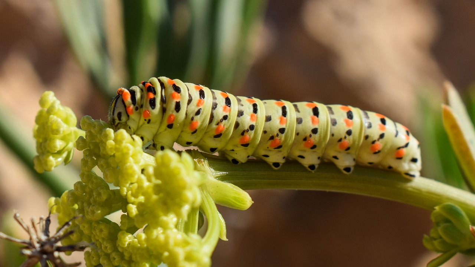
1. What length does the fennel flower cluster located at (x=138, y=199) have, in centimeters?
Judging from the image, the fennel flower cluster located at (x=138, y=199) is about 2.6cm long.
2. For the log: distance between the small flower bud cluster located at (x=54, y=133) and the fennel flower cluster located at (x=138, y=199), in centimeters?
The small flower bud cluster located at (x=54, y=133) and the fennel flower cluster located at (x=138, y=199) are 1.6cm apart.
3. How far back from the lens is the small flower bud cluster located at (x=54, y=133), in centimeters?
The estimated depth of the small flower bud cluster located at (x=54, y=133) from the camera is 8.6cm.
